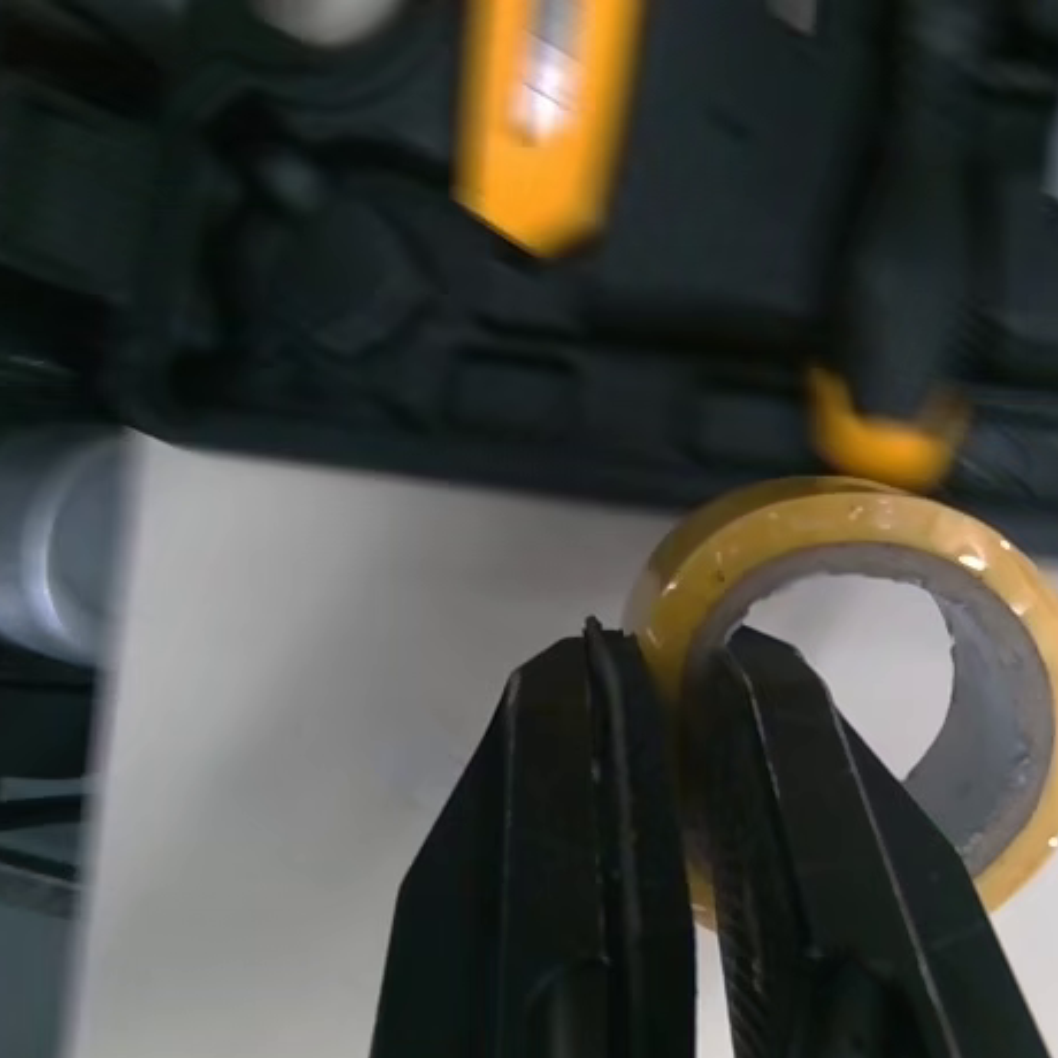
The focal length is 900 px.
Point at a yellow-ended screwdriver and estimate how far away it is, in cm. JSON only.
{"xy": [882, 424], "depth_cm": 14.7}
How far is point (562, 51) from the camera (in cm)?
15.6
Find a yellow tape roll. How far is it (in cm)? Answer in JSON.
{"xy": [907, 527], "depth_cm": 8.7}
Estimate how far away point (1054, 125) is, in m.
0.149
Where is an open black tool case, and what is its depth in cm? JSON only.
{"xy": [274, 277], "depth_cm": 17.1}
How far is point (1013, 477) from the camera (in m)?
0.151
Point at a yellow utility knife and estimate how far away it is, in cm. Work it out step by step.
Location: (539, 116)
Edges: (455, 116), (624, 132)
Size in the image = sqrt((624 - 455)^2 + (132 - 116)^2) = 170 px
Physical size ≈ 3.2 cm
Distance = focal length * physical size / size in the image = 900 * 3.2 / 170 = 16.9 cm
